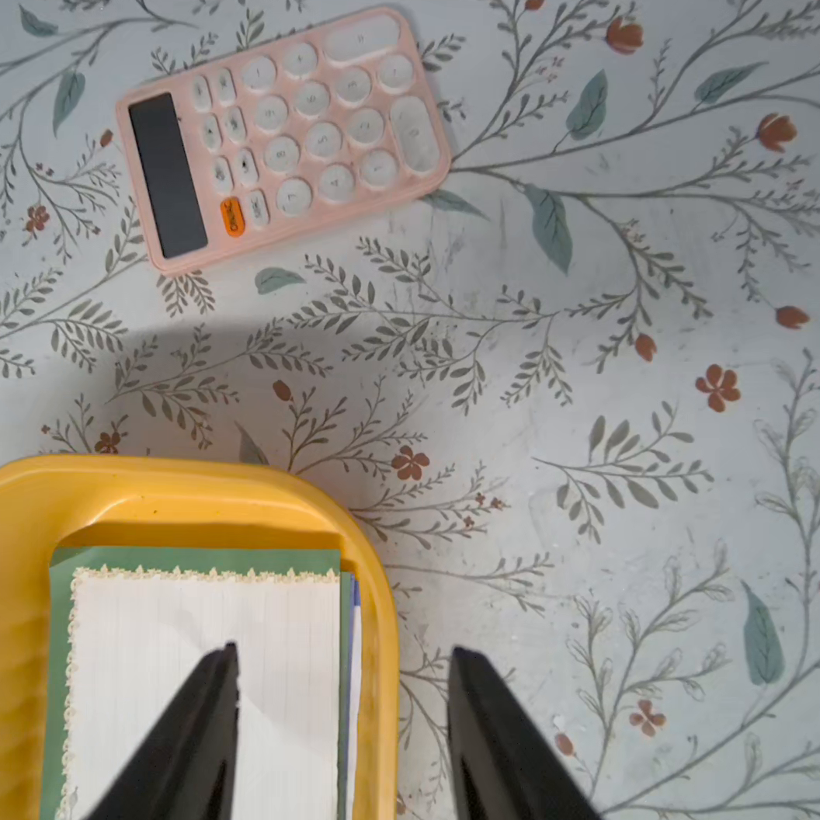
**Question:** If the end effector should aim straight at the pink calculator, what in-plane move is needed (inches)?
**Answer:** Translate 1.5 inches to the left and 2.9 inches up.

**Question:** Forward distance along the tool axis, fingertips to the pink calculator (inches)?
**Answer:** About 7.5 inches, forward only.

